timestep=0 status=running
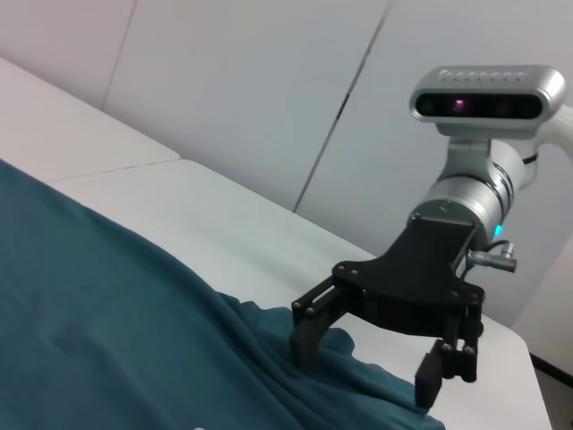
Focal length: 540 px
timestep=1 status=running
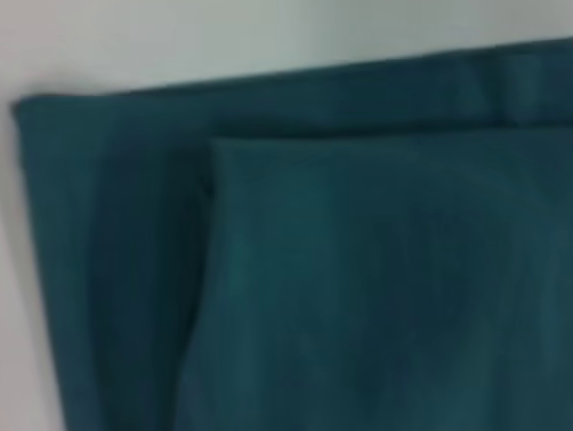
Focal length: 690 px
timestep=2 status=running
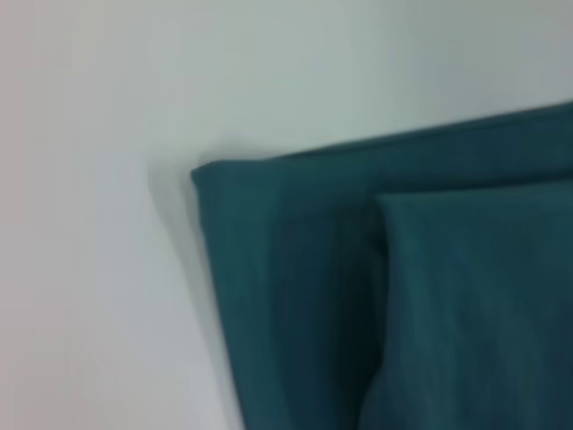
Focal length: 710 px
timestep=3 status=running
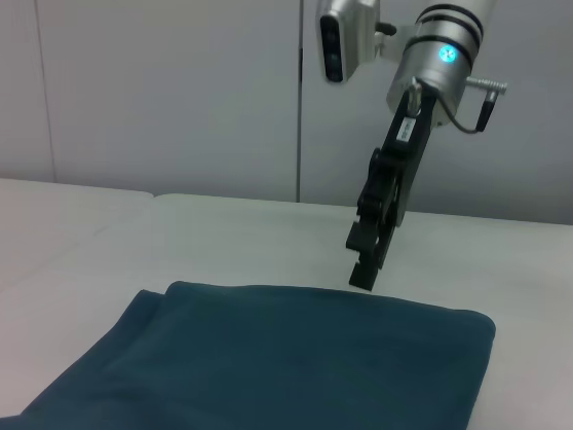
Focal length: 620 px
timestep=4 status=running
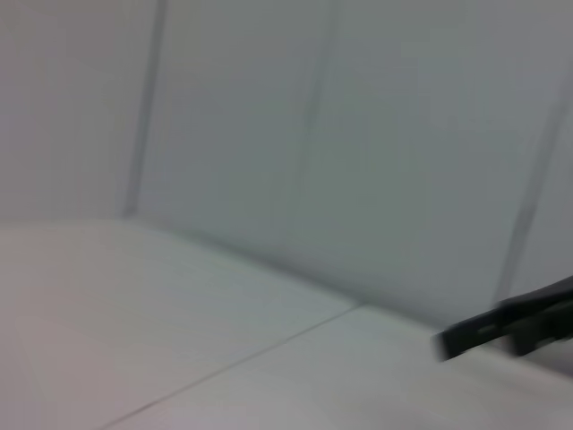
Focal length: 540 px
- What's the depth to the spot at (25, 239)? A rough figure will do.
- Measured from the camera, the spot at (25, 239) is 80cm away.
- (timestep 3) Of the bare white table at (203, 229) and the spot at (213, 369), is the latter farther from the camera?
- nope
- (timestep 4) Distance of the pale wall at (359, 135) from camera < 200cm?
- yep
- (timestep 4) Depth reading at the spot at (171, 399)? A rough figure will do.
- From where the picture was taken, the spot at (171, 399) is about 48cm away.
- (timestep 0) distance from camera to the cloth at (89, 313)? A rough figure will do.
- Measured from the camera, the cloth at (89, 313) is 40cm away.
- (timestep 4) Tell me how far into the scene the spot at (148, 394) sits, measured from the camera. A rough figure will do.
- Seen from the camera, the spot at (148, 394) lies at a depth of 48cm.
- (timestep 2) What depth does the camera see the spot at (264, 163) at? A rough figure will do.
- The camera sees the spot at (264, 163) at a depth of 24cm.
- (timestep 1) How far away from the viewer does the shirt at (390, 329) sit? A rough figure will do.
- The distance between the lens and the shirt at (390, 329) is 25cm.
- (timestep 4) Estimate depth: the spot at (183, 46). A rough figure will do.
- Seen from the camera, the spot at (183, 46) lies at a depth of 109cm.
